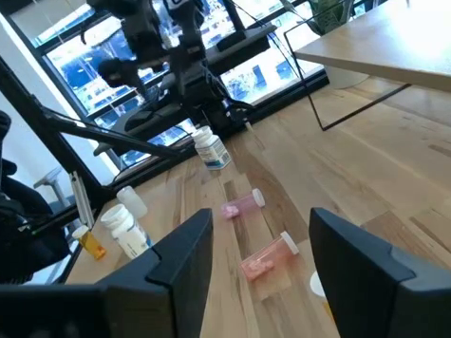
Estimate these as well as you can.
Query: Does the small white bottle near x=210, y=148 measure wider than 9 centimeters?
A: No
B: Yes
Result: A: No
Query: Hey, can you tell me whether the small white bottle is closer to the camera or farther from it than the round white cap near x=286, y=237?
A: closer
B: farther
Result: B: farther
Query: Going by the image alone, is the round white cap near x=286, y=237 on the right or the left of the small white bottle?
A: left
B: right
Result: B: right
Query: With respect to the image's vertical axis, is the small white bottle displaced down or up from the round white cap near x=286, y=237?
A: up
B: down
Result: A: up
